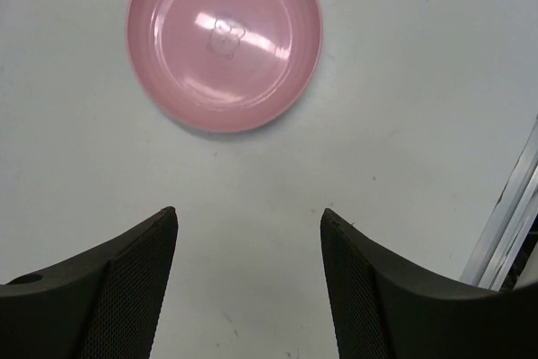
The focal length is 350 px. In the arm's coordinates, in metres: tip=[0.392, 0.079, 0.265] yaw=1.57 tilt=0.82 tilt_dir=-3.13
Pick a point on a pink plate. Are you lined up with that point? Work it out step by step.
Pink plate: at (225, 25)
Spot straight below the gripper: (259, 175)
Gap right in the picture ≈ -0.039 m
Gap up in the picture ≈ 0.163 m
Picture right, in the arm's axes = (cos(yaw), sin(yaw)) = (cos(1.57), sin(1.57)) = (0.001, 1.000)
Picture up, in the arm's axes = (-sin(yaw), cos(yaw)) = (-1.000, 0.001)
Move = gap right × picture right + gap up × picture up = -0.039 × (0.001, 1.000) + 0.163 × (-1.000, 0.001) = (-0.163, -0.039) m
New position = tip + move = (0.392, 0.079) + (-0.163, -0.039) = (0.229, 0.040) m
Distance to move = √((-0.163)² + (-0.039)²) = 0.168 m
Lined up (within 0.02 m)? 0.168 ≥ 0.02, so no
